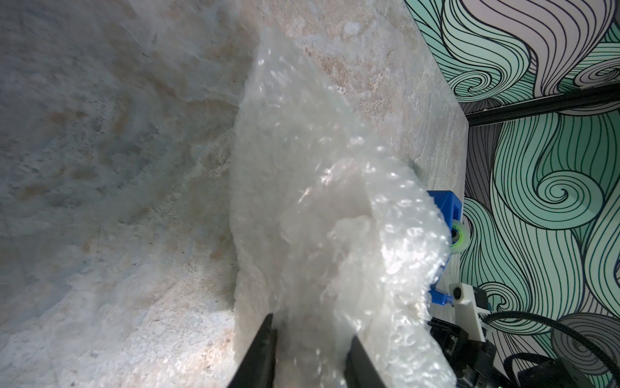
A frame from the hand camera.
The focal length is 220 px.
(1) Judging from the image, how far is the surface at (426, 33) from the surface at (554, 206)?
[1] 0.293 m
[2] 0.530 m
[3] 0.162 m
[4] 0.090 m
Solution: 2
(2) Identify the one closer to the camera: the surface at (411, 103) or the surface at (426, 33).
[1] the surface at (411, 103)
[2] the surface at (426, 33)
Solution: 1
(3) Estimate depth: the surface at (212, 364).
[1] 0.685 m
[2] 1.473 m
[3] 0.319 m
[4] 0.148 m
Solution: 4
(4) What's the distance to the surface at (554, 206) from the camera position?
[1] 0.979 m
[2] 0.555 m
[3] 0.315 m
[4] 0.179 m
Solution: 2
